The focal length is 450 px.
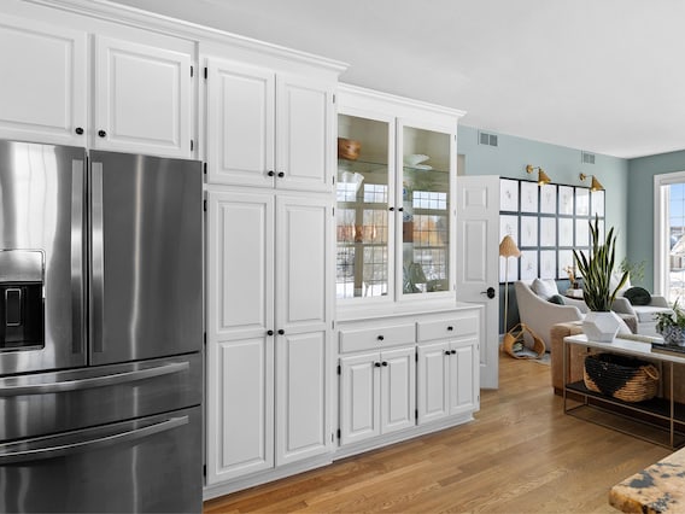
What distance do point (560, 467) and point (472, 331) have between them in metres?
1.04

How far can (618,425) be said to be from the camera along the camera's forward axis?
132 inches

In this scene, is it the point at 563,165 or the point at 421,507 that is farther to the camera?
the point at 563,165

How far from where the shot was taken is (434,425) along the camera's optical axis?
3227mm

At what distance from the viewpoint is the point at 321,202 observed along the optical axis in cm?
267

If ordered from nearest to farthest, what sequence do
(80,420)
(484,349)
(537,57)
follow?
1. (80,420)
2. (537,57)
3. (484,349)

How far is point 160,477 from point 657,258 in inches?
308

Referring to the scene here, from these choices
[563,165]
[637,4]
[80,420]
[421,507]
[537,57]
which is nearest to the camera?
[80,420]

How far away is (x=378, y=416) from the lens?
2885 mm

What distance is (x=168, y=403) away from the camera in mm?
2094

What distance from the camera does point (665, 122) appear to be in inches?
215

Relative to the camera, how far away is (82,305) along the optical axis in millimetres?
1901

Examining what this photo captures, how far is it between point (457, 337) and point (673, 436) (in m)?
1.52

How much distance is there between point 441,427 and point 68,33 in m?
3.21

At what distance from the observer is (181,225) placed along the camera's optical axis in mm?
2123

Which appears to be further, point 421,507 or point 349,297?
point 349,297

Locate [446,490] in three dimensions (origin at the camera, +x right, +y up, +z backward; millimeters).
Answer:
(576, -1287, -2489)

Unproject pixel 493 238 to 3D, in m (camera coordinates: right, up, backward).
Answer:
(1.44, 0.18, -4.29)

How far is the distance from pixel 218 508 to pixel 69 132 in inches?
76.6

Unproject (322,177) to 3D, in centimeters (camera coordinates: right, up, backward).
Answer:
(-12, 47, -268)

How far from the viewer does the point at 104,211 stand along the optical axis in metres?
1.94

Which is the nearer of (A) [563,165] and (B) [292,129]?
(B) [292,129]

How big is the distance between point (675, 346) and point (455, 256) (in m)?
1.58
